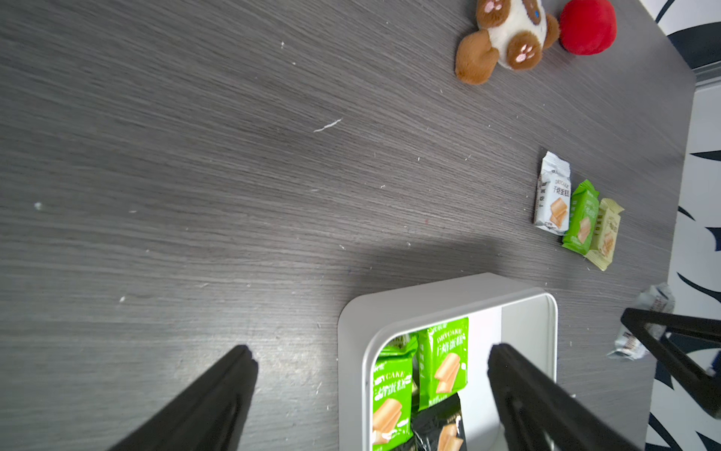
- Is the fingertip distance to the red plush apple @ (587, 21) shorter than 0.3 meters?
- No.
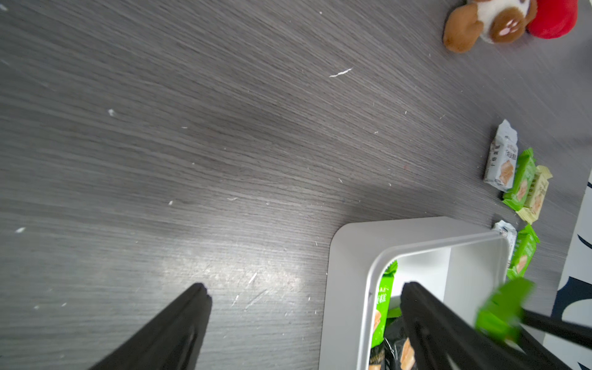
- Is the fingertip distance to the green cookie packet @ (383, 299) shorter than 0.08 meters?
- No.
